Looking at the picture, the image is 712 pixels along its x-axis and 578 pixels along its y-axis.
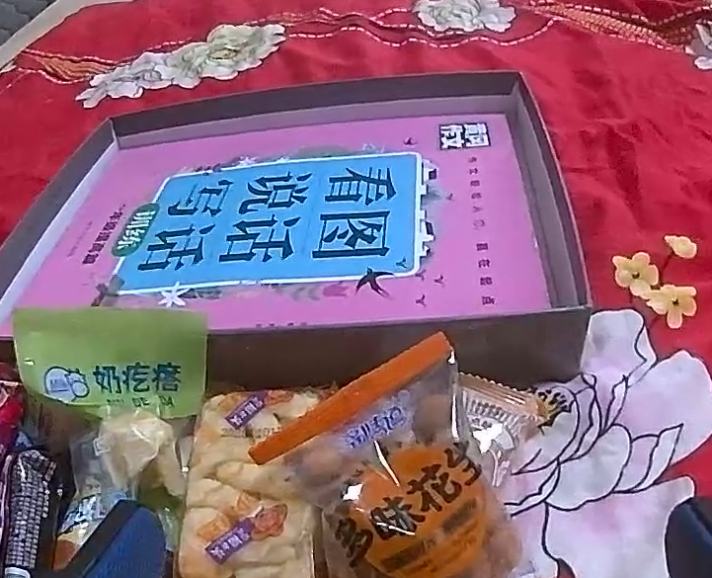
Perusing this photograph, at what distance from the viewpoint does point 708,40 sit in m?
0.43

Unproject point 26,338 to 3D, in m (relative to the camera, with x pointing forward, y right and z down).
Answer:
(0.189, -0.115, 0.015)

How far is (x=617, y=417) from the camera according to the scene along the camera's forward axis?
0.666 ft

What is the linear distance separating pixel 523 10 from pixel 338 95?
23.4 cm

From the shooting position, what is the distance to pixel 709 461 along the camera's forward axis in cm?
18.0

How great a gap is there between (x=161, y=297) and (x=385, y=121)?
19.2 cm

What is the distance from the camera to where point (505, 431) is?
205mm

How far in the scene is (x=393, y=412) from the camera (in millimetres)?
183

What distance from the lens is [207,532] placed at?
17.5cm

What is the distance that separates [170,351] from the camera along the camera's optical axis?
226mm

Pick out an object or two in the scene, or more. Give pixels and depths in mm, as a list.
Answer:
- dark chocolate bar [22,528]: 172 mm
- shallow dark box [565,231]: 255 mm
- yellow puffed snack [249,508]: 182 mm
- orange-trimmed peanut bag [417,508]: 160 mm
- green-labelled pouch [111,370]: 215 mm

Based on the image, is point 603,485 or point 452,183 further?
point 452,183

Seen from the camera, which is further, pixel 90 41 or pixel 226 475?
pixel 90 41

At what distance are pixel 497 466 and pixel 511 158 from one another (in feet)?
0.67

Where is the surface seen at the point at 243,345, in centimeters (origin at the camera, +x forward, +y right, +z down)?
(23.0, -4.3, 2.1)

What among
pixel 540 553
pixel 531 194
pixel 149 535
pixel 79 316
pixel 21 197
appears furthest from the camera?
pixel 21 197

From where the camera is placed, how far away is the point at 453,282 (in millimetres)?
271

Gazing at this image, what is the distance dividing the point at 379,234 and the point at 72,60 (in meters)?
0.49
